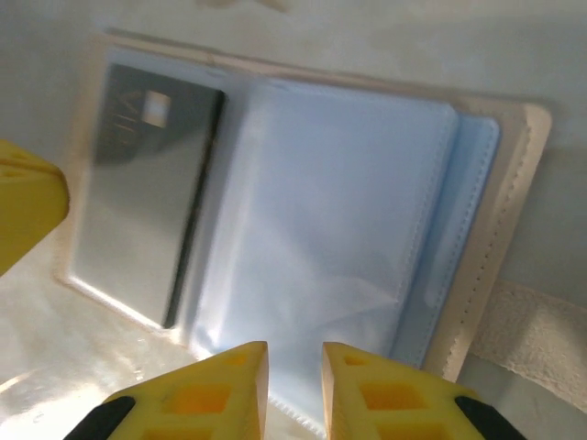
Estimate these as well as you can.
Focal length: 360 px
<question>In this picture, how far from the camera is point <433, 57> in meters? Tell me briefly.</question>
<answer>0.097 metres or so.</answer>
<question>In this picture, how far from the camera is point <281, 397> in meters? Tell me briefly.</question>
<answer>0.116 metres or so.</answer>
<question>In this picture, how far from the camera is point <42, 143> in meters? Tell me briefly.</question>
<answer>0.164 metres or so.</answer>
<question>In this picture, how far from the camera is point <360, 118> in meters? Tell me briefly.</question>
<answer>0.102 metres or so.</answer>
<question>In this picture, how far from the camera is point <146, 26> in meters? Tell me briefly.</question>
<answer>0.137 metres or so.</answer>
